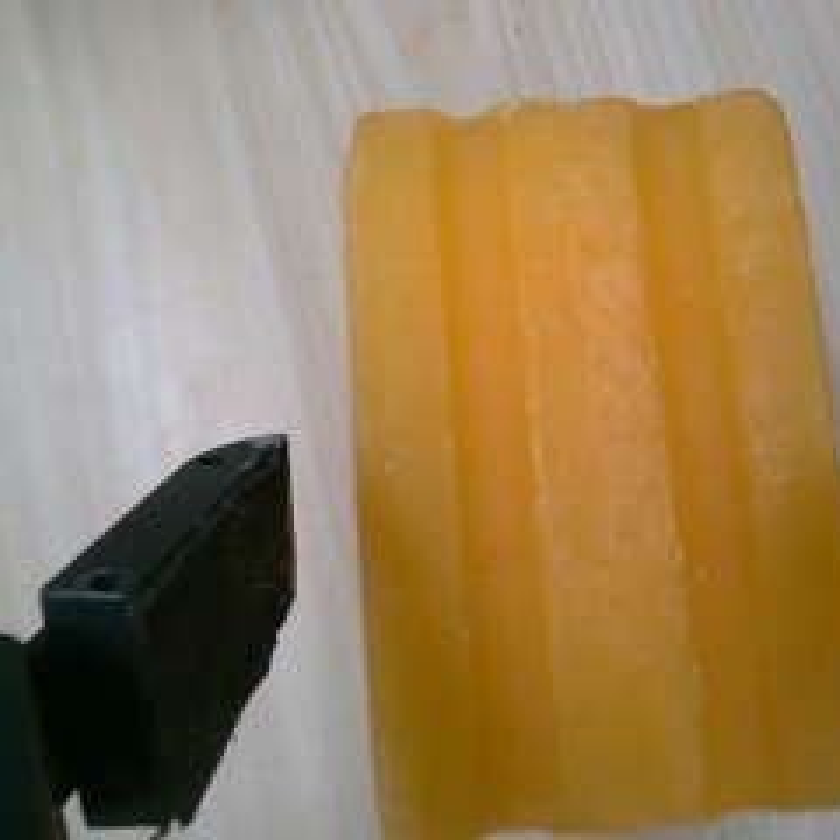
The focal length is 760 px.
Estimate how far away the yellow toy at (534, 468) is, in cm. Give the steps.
Physical span ≈ 7.0 cm
Edges: (359, 483), (837, 443)
Apparent span = √((837 - 359)² + (483 - 443)²) = 480 px
Distance = focal length · physical span / apparent span = 760 · 7.0 / 480 = 11.1 cm
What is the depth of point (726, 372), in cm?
11.3
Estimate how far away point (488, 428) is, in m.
0.111
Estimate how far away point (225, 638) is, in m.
0.079
